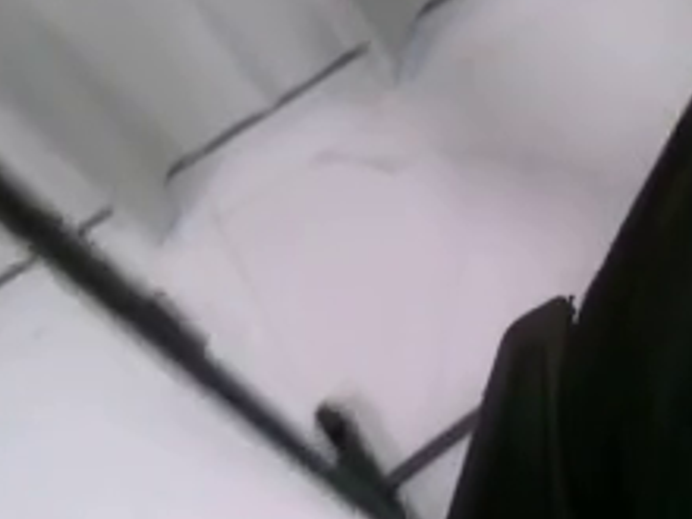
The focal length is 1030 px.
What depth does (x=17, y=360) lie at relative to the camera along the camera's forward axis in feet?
4.789

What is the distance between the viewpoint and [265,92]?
150.3cm

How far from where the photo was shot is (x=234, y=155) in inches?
59.74

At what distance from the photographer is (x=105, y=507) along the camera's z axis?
128.5cm

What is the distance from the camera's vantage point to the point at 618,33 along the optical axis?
1376mm

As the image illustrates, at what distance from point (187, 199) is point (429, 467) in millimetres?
572

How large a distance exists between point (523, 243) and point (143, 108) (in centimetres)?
55.1

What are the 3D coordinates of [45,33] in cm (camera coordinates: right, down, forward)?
(-35.3, -26.8, 132.4)

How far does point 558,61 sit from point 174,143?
0.546 meters

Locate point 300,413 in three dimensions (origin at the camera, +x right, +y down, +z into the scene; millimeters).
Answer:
(-52, 190, 1252)

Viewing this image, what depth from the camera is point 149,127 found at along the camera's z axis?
1469 millimetres

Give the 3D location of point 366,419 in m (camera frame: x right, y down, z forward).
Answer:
(0.027, 0.193, 1.215)

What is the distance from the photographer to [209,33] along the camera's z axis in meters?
1.420

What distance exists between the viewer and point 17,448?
54.35 inches

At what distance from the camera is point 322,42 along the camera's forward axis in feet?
4.882

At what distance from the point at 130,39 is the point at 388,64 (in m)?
0.346
